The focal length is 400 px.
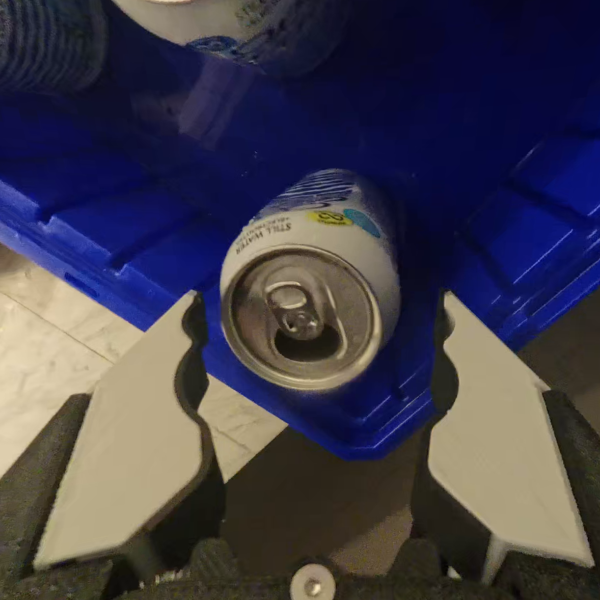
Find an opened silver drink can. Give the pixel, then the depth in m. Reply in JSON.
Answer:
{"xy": [305, 313], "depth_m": 0.129}

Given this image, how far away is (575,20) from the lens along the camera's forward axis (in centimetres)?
18.3

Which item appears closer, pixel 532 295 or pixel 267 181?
pixel 532 295

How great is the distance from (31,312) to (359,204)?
1.362 feet

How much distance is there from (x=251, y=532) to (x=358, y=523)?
20.67 inches

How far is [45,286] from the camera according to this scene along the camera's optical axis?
0.417 meters

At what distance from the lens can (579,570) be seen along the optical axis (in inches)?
2.03

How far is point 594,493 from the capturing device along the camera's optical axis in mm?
62

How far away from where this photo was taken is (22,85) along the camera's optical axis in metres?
0.191

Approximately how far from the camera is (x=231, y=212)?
9.78 inches

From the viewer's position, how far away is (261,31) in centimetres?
11.8

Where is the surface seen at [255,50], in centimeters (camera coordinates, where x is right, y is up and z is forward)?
(-1.2, 7.4, 12.9)

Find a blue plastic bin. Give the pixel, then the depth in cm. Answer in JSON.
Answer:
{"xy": [570, 195], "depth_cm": 14.8}

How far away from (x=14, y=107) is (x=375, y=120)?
0.177 m

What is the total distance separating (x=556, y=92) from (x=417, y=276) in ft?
0.361

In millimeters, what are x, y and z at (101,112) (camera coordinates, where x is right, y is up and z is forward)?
(-107, 101, 238)

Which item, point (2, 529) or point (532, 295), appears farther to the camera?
point (532, 295)

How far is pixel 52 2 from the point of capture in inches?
7.14
